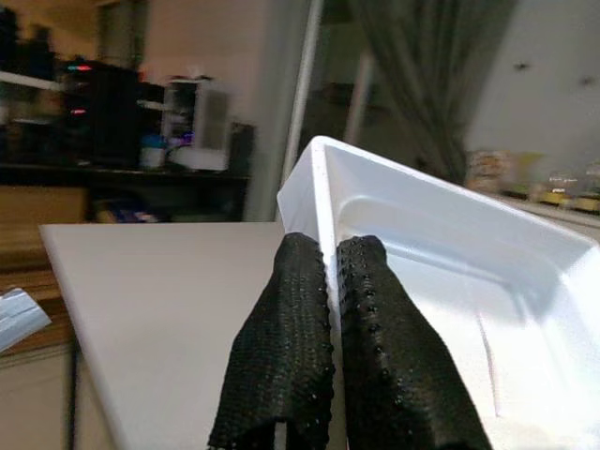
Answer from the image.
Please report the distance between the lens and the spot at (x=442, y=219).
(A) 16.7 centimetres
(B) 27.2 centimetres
A
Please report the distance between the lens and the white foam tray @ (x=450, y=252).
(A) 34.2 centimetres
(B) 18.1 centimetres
B
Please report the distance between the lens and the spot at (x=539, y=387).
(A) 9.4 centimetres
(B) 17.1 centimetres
B
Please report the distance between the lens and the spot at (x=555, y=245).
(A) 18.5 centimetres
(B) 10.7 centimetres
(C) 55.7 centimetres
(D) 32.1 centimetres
A
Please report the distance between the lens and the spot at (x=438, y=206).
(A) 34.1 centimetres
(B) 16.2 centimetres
B
